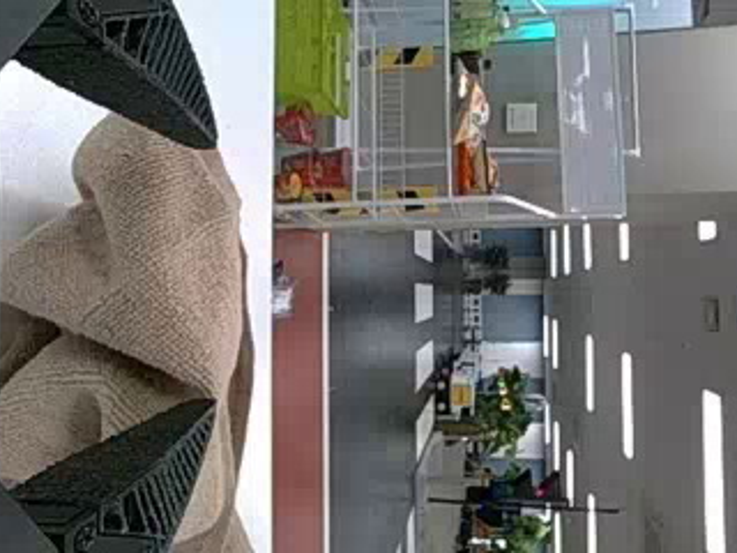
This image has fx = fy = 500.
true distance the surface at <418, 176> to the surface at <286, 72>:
0.8 m.
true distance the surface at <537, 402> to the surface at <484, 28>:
9.2 m.
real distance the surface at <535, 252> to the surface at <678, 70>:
8.2 m.
